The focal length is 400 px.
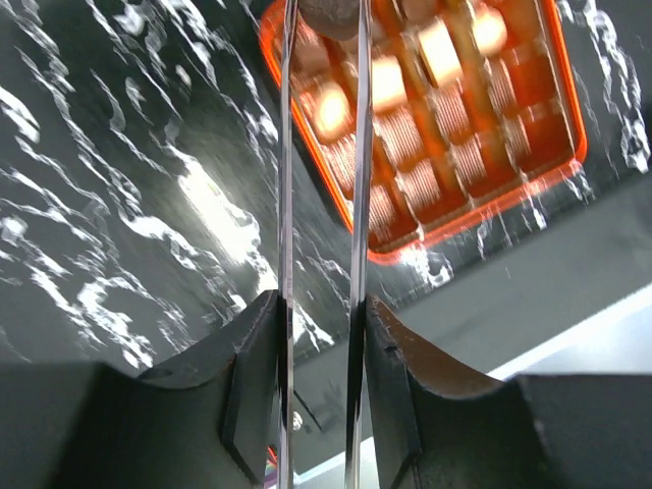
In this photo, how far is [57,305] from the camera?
0.333 m

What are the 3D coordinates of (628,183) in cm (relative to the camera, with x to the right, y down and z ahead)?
(28.0, -6.0, 36.6)

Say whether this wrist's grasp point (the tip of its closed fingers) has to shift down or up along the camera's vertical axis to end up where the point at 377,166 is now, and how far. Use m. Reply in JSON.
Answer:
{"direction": "up", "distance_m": 0.084}

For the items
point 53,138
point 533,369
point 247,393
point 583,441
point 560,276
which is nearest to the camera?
point 583,441

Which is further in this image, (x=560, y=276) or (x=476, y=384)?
(x=560, y=276)

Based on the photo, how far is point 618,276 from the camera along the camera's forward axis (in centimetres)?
39.3

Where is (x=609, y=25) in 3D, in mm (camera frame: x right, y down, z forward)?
(229, -181, 320)

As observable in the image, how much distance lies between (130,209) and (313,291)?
0.167 m

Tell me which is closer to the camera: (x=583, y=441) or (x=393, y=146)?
(x=583, y=441)

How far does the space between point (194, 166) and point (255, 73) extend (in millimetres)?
85

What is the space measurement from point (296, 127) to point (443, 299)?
0.207 metres

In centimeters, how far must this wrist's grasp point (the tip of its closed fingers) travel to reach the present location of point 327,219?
19.6

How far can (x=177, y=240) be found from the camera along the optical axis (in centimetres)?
33.0

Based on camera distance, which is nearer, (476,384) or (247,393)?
(476,384)

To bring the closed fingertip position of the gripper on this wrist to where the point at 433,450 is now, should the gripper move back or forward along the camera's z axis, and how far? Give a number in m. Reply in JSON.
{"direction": "back", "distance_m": 0.090}

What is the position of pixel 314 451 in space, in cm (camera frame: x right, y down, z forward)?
(-1.4, 21.3, 41.4)

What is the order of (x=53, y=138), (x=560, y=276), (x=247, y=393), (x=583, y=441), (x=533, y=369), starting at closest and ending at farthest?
(x=583, y=441)
(x=247, y=393)
(x=53, y=138)
(x=560, y=276)
(x=533, y=369)

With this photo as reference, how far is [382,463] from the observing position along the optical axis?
101mm

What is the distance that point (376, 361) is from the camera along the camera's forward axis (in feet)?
0.358

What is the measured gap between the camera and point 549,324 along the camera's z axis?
401mm

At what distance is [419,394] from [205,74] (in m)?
0.296

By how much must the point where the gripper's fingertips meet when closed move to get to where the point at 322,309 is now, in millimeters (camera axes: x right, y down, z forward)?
(-3, 37, 218)

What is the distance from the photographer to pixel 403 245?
297 mm

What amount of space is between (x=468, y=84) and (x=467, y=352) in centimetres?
25.3

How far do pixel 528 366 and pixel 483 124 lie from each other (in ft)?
0.854

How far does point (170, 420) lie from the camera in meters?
0.049

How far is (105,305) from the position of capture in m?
0.339
